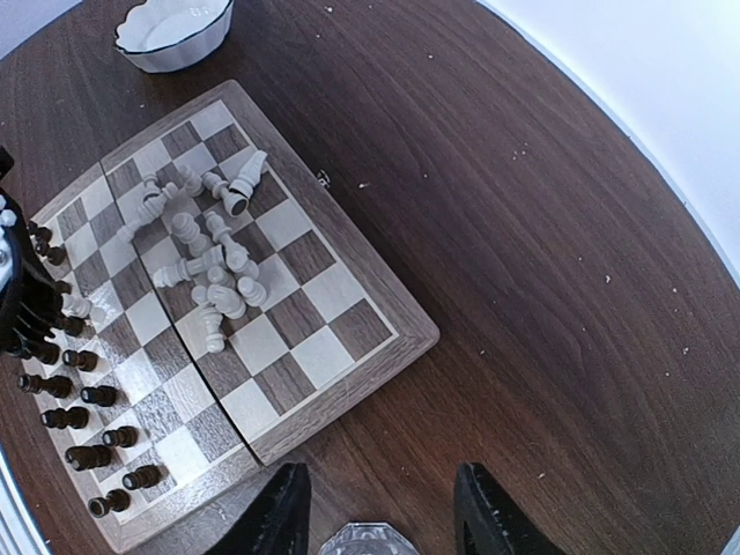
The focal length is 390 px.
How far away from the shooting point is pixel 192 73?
1.131 ft

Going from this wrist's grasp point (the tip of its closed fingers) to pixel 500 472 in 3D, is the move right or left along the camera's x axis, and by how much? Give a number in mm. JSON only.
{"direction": "right", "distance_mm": 88}

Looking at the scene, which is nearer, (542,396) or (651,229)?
(542,396)

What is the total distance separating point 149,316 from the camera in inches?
9.55

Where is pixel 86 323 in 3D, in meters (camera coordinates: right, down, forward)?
(-0.216, 0.036, 0.237)

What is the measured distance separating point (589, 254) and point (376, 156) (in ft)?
0.664

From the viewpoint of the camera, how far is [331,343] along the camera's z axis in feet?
0.809

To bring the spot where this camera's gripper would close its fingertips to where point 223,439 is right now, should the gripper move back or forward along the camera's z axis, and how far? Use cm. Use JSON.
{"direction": "forward", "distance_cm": 13.0}

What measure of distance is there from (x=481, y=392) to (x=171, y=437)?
21.6 cm

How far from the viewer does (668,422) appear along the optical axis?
10.38 inches

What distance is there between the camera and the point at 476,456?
9.93 inches

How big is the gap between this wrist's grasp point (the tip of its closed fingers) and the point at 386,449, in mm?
172

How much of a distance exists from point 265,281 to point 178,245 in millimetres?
73

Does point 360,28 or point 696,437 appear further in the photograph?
point 360,28

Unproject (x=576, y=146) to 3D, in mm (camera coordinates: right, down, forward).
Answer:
(200, -128, 343)

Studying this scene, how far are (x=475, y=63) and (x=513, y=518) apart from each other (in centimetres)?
41.7

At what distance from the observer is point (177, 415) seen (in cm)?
22.4

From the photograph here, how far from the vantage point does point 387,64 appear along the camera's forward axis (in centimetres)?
35.8

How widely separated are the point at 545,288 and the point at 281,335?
0.204 meters

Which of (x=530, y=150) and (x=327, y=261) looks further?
(x=530, y=150)

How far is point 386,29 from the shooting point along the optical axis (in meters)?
0.377

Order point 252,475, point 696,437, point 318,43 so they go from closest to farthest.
point 252,475 → point 696,437 → point 318,43

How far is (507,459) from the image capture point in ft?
0.827

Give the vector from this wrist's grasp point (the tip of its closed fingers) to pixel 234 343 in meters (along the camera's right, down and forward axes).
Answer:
(-0.094, -0.009, 0.150)

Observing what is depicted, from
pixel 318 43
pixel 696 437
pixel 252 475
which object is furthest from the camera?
pixel 318 43

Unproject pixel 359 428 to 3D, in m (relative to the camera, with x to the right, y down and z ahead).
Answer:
(-0.011, 0.105, 0.255)

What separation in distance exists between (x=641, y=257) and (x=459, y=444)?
24.0 cm
